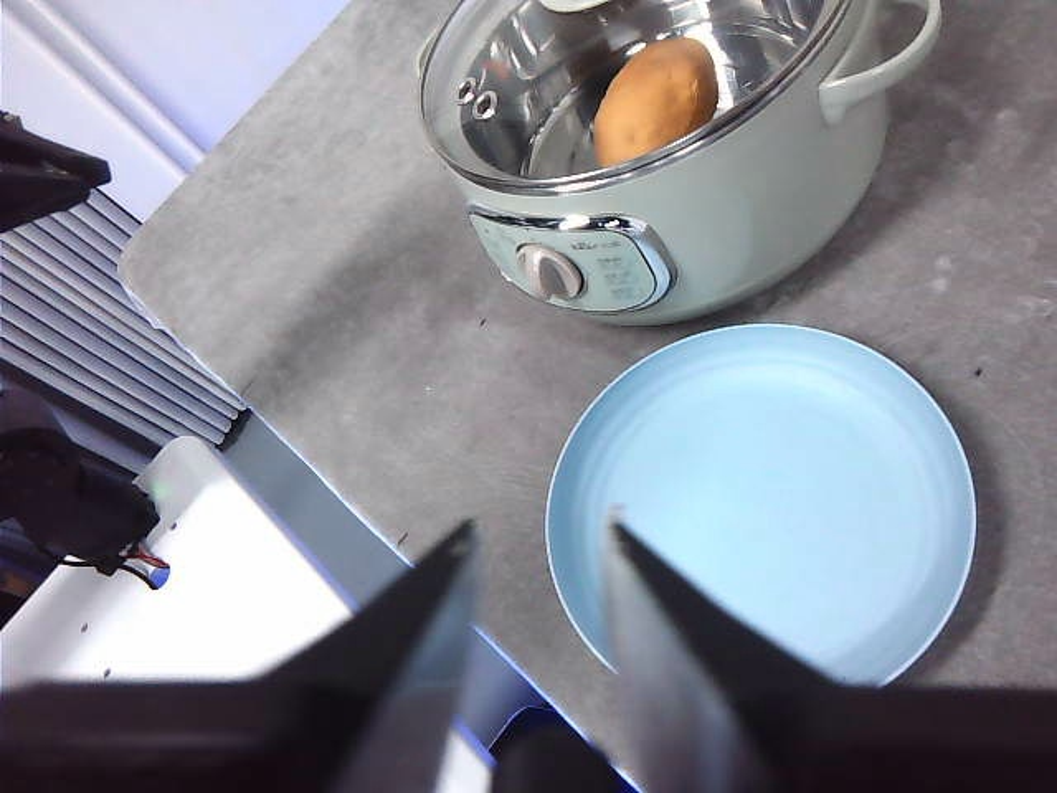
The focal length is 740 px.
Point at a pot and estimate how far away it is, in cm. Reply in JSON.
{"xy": [694, 199], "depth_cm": 34.8}
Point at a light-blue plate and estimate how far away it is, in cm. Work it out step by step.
Pixel: (758, 496)
Endpoints: (551, 485), (974, 514)
Apparent size = √((974 - 551)² + (514 - 485)²) = 424 px
True size ≈ 20.1 cm
Distance from the camera = focal length · true size / apparent size = 740 · 20.1 / 424 = 35.1 cm
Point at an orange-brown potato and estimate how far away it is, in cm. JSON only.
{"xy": [656, 99], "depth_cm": 40.2}
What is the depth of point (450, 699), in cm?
10.8
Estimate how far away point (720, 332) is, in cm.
40.8
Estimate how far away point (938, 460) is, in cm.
34.2
